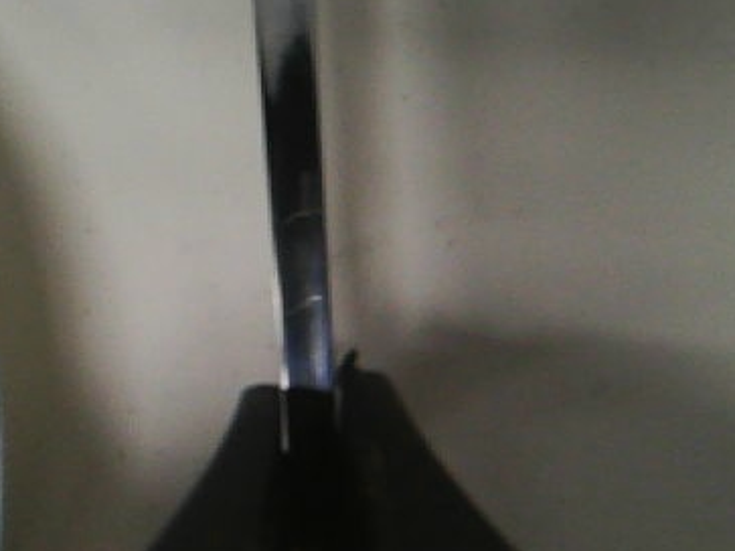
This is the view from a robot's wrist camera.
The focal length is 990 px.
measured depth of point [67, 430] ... 13.7 centimetres
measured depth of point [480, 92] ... 13.7 centimetres
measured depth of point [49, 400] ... 13.7 centimetres
